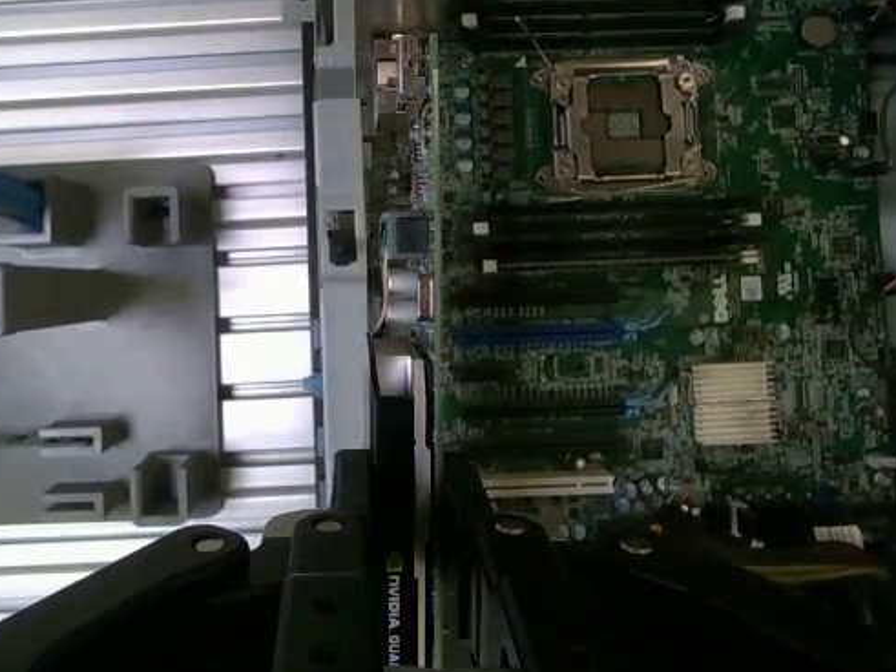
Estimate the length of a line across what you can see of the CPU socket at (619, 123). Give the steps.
True span ≈ 7.9 cm
Endpoints: (553, 123), (696, 123)
Span in the image = 696 − 553 = 143 px
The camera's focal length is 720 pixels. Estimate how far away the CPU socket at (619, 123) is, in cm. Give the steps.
Distance from the camera = focal length × true span ÷ span in the image = 720 × 7.9 ÷ 143 = 39.8 cm
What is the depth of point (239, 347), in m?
0.425
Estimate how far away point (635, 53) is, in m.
0.405
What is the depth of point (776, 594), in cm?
9.4
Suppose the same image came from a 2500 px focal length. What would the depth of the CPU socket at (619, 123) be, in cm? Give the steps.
Distance from the camera = focal length × true span ÷ span in the image = 2500 × 7.9 ÷ 143 = 138.1 cm
